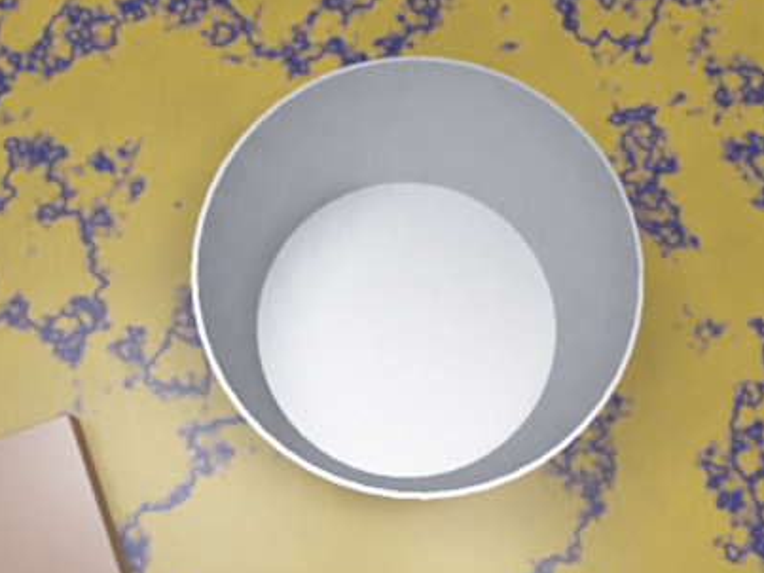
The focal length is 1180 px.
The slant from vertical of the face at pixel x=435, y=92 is 5 degrees.
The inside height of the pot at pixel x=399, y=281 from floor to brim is 9.7 cm.
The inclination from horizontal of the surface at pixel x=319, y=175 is 81 degrees.
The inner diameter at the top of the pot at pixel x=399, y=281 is 14.7 cm.
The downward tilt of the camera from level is 77 degrees.
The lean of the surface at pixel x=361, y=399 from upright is 90 degrees.
